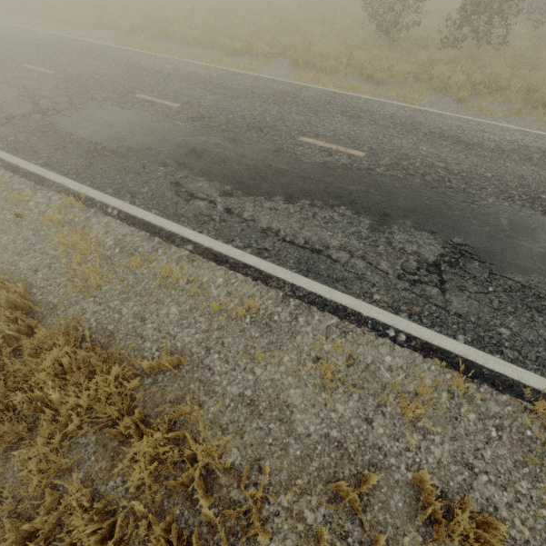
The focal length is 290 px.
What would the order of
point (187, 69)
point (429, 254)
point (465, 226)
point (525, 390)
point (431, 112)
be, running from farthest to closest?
point (187, 69) > point (431, 112) > point (465, 226) > point (429, 254) > point (525, 390)

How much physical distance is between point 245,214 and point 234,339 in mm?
2224

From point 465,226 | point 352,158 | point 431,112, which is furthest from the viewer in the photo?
point 431,112

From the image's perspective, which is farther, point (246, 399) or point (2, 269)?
point (2, 269)

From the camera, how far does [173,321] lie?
151 inches

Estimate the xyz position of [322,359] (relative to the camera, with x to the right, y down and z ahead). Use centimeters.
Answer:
(60, 105, 351)

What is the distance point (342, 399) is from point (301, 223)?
2.74m

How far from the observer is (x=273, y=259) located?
14.3ft

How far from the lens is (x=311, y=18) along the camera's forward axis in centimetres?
1546

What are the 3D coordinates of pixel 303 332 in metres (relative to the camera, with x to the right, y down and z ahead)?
(0.40, 0.77, 3.72)

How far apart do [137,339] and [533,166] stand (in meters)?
8.03

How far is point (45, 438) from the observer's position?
116 inches

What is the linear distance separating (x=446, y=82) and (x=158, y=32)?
12256 millimetres

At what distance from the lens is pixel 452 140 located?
6721 mm

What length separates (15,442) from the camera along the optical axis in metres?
2.92

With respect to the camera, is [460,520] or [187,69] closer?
[460,520]

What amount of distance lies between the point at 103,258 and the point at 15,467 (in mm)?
2740

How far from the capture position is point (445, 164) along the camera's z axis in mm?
5953

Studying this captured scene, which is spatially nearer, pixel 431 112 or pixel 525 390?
pixel 525 390

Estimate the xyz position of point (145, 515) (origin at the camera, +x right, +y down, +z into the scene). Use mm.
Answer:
(-1116, 2129, 2526)

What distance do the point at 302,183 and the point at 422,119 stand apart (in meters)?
4.49

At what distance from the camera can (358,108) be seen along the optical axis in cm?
789

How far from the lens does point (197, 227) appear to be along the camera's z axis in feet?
15.7
